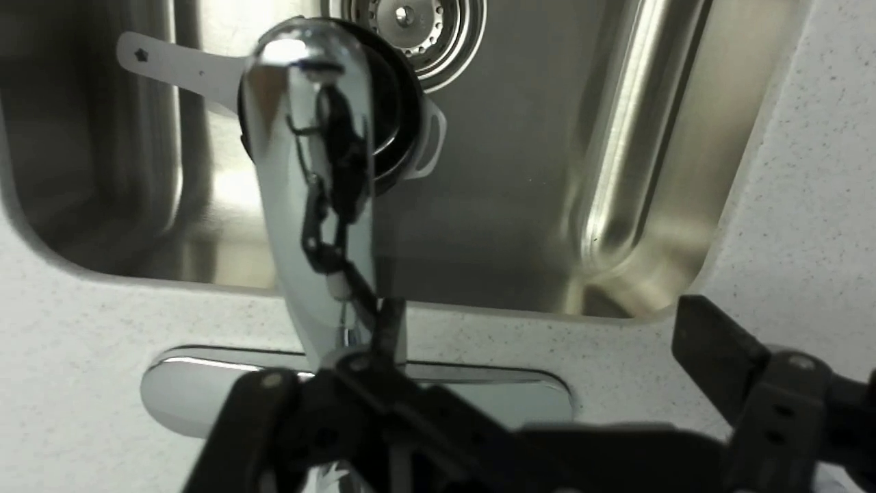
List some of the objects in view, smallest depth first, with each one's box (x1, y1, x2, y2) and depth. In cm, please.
- metal sink strainer: [324, 0, 487, 92], 39.4 cm
- stainless steel sink: [0, 0, 801, 318], 41.0 cm

